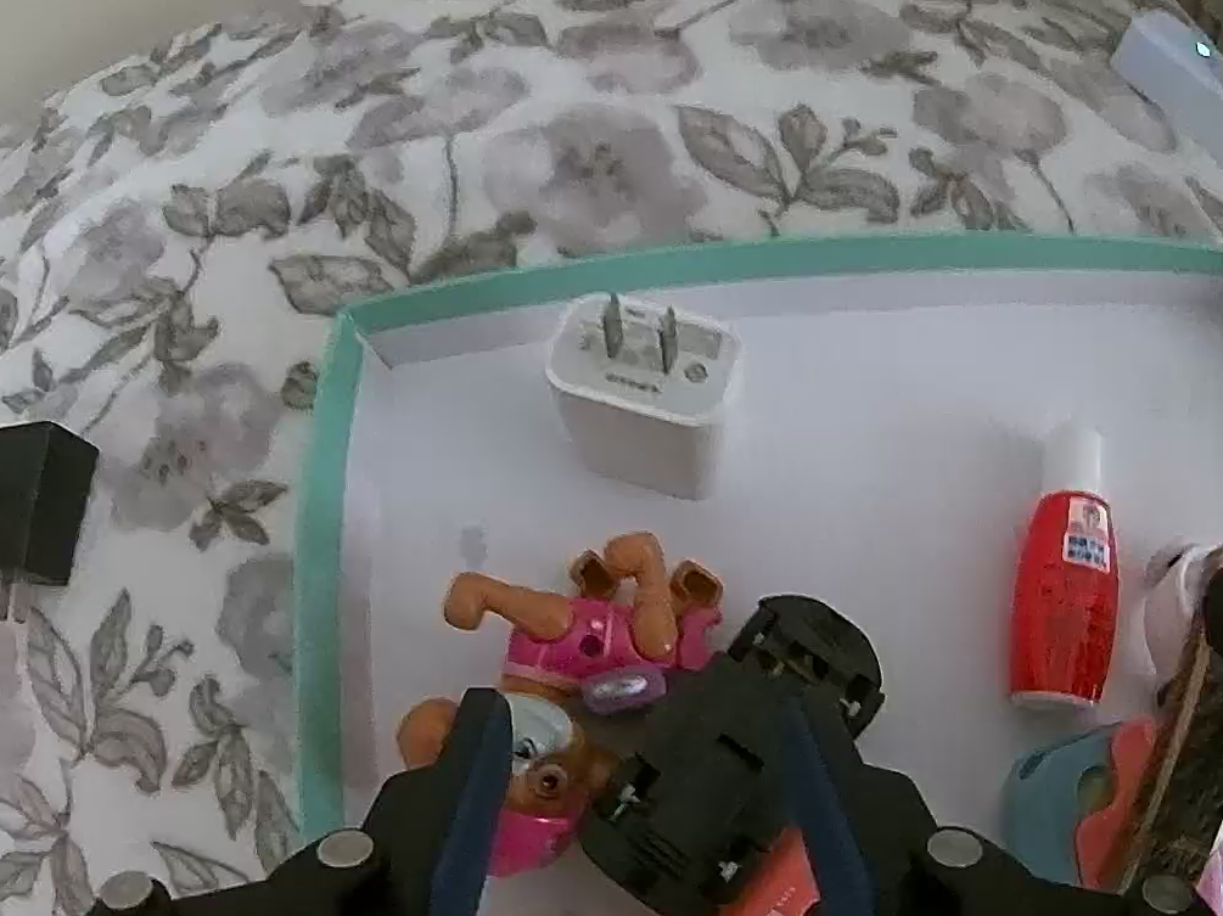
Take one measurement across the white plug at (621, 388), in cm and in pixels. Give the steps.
True span ≈ 4.0 cm
Opposite edges: (547, 372), (727, 413)
Apparent span = √((727 - 547)² + (413 - 372)²) = 185 px
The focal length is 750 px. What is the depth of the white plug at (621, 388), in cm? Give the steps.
Distance from the camera = focal length · true span / apparent span = 750 · 4.0 / 185 = 16.2 cm
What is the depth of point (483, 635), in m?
0.183
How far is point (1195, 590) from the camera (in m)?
0.151
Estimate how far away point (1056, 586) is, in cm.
15.6
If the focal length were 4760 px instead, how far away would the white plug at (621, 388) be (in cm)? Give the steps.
Distance from the camera = focal length · true span / apparent span = 4760 · 4.0 / 185 = 102.9 cm
